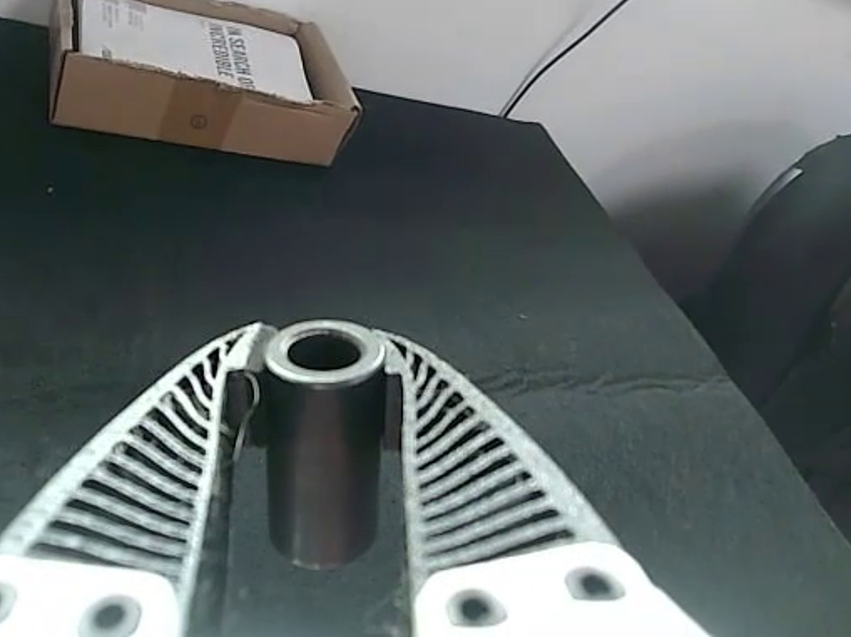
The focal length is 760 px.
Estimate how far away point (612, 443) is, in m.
0.443
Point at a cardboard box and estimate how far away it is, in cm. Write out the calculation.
Location: (102, 94)
Edge pixels: (52, 41), (349, 89)
Apparent size = sqrt((349 - 52)^2 + (89 - 41)^2) = 301 px
True size ≈ 18.9 cm
Distance from the camera = focal length * true size / apparent size = 760 * 18.9 / 301 = 47.7 cm
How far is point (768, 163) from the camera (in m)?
0.851
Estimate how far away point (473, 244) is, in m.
0.546
